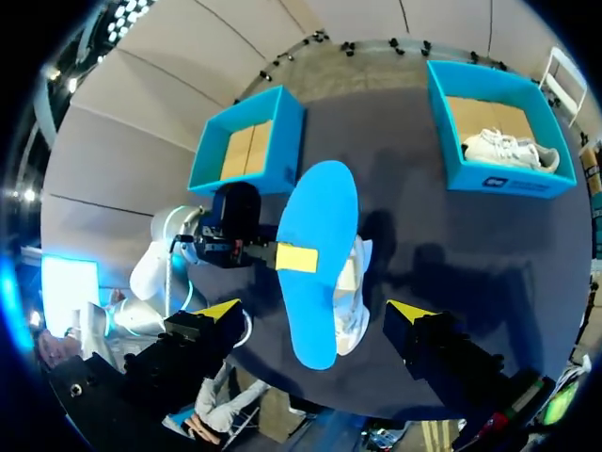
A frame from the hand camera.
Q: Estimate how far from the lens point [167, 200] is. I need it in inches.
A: 56.6 in or so.
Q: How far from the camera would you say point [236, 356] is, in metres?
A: That's 0.588 m.
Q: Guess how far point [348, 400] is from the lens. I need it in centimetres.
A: About 40.8 cm.
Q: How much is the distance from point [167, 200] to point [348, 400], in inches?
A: They're about 76.0 in apart.
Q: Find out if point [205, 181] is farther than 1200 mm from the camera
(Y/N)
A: N
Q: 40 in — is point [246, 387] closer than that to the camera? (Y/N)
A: N
